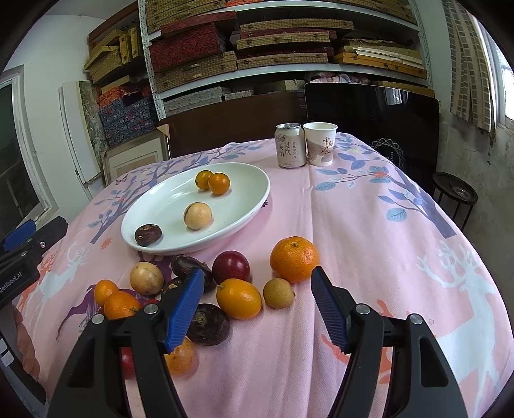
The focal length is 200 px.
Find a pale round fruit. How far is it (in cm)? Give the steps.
Position in the image: (277, 292)
Opposite edges: (264, 299), (292, 288)
Span in pixels = sqrt((292 - 264)^2 + (299 - 288)^2) = 30 px
Real span ≈ 2.6 cm
Depth = focal length * real span / span in pixels = 200 * 2.6 / 30 = 17.3 cm
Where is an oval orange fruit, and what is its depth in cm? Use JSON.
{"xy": [293, 258], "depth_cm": 17.4}
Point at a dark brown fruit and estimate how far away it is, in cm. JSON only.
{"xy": [209, 328], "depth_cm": 14.2}
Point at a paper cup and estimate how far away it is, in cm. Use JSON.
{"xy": [320, 134], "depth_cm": 34.7}
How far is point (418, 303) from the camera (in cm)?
13.0
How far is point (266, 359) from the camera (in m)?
0.13
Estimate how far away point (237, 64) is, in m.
0.88
